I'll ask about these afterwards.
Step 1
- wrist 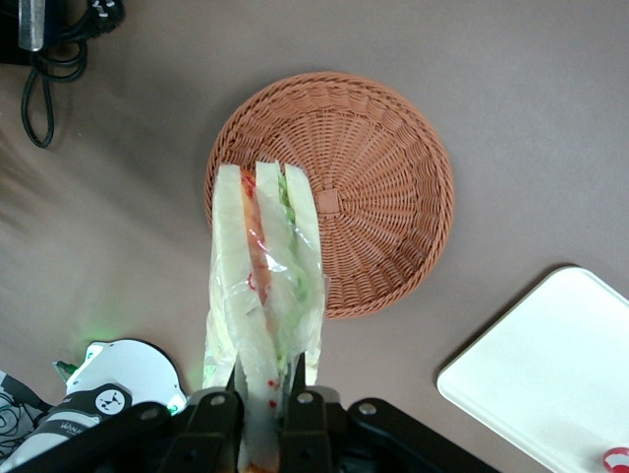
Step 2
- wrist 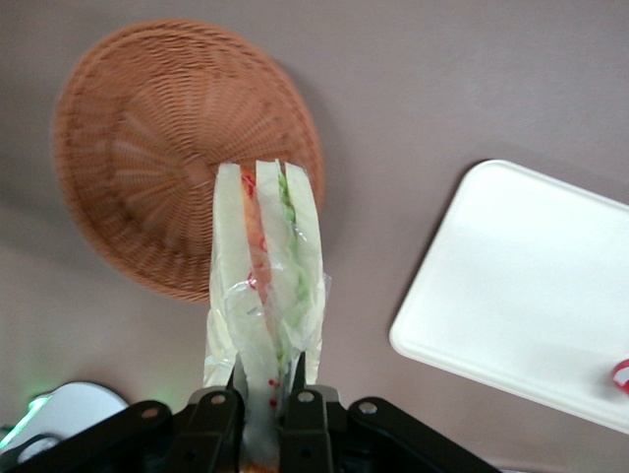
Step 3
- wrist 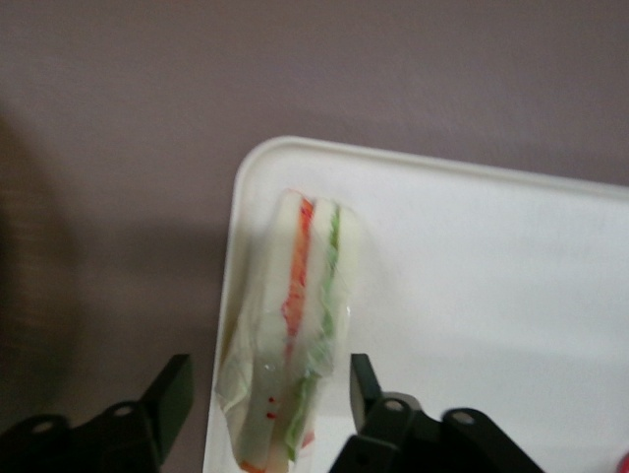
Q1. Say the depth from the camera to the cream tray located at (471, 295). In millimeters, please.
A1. 254 mm.

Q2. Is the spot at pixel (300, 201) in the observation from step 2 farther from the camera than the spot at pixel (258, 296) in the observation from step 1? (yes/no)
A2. Yes.

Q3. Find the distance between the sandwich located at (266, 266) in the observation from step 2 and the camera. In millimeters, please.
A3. 152 mm.

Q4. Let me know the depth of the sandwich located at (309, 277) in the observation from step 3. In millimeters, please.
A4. 234 mm.

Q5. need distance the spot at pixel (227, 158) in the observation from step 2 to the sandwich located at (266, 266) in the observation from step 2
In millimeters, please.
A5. 306 mm.

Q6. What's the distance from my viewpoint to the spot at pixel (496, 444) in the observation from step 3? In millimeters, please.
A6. 94 mm.

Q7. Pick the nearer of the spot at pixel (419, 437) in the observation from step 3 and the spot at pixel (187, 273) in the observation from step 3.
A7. The spot at pixel (419, 437) in the observation from step 3.

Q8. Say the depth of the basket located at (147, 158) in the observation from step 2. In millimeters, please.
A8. 441 mm.

